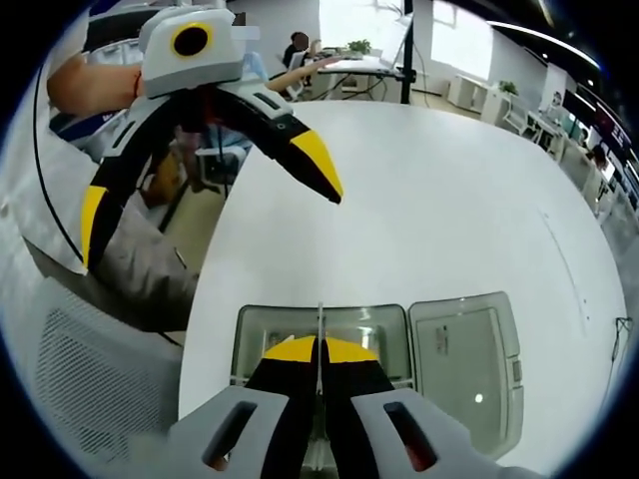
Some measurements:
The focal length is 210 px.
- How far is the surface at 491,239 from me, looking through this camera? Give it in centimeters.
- ~21.1 centimetres
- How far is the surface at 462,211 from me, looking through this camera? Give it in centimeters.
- ~24.0 centimetres
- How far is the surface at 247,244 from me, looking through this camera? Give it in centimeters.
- ~22.6 centimetres
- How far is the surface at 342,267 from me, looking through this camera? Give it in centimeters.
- ~20.3 centimetres
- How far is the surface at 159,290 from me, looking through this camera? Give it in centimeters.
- ~25.7 centimetres
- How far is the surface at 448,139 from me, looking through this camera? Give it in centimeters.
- ~37.6 centimetres
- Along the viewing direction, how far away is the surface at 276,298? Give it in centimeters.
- ~18.7 centimetres
